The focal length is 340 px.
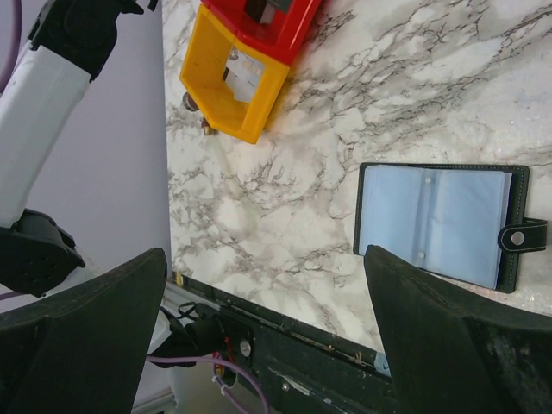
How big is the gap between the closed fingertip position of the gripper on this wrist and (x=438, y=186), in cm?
22.6

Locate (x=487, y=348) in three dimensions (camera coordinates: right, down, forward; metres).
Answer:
(0.039, 0.026, 0.062)

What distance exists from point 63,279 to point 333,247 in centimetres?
31.8

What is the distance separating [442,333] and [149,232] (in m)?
0.832

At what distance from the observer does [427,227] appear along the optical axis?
320 millimetres

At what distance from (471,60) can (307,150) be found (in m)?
0.210

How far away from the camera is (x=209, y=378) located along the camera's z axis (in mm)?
686

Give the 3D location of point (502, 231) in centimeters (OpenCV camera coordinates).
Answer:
(16.2, 1.6, 24.2)

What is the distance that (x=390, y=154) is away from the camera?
0.353 metres

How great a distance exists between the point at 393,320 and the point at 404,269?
0.018 m

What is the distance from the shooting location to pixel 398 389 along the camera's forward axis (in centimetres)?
10.8

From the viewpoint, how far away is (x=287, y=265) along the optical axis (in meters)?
0.488

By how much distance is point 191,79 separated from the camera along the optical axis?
0.542 m

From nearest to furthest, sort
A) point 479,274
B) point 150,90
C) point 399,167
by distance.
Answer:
point 479,274, point 399,167, point 150,90

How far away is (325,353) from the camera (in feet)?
1.456

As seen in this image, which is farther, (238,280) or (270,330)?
(238,280)

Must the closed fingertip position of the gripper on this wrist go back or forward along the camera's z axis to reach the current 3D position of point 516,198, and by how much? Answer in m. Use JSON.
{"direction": "forward", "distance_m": 0.111}

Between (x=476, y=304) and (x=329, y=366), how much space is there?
40.0 centimetres

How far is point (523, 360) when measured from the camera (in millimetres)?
53

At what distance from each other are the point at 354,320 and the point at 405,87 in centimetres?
26.3

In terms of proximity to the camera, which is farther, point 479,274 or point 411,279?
point 479,274

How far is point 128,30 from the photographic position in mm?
792

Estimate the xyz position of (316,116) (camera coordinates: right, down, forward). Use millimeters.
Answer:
(48, -117, 431)

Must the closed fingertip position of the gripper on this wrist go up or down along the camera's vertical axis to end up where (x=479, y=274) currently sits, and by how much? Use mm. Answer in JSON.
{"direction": "down", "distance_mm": 35}

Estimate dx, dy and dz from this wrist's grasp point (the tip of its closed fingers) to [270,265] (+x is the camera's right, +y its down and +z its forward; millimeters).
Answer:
(-6, 66, 370)

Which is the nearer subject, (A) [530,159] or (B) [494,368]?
(B) [494,368]

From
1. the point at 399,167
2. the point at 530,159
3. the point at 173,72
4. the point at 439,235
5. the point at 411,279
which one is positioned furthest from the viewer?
the point at 173,72
